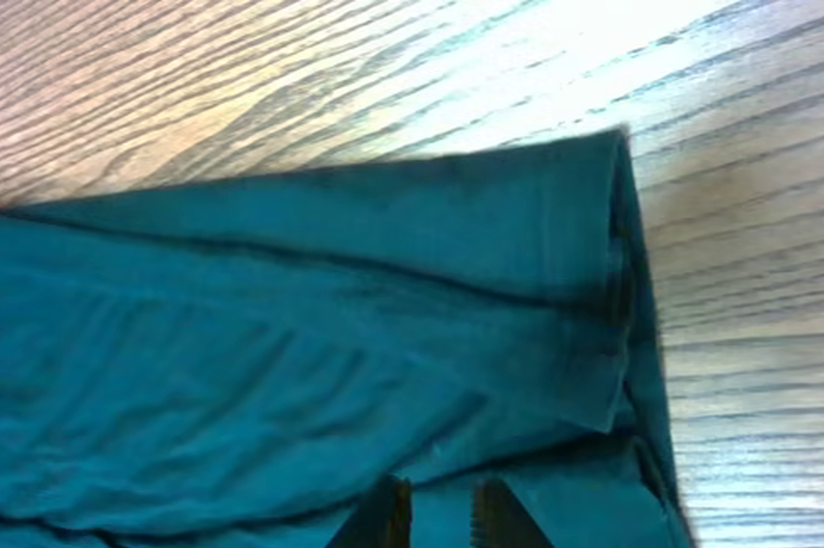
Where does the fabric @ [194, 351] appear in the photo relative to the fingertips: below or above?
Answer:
above
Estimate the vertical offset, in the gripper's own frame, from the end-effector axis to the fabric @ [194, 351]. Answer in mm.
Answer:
down by 56
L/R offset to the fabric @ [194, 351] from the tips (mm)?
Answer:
left by 114
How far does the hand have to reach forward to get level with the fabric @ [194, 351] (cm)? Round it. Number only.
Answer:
15
